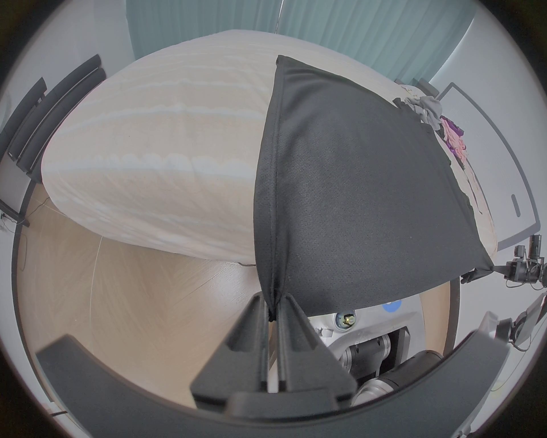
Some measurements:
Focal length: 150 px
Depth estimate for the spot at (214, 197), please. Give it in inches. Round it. 5 inches
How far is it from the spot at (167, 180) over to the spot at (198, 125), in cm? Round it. 6 centimetres
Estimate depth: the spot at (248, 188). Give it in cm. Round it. 13 centimetres
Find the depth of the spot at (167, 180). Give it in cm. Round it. 12 centimetres
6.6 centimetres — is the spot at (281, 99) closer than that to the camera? no
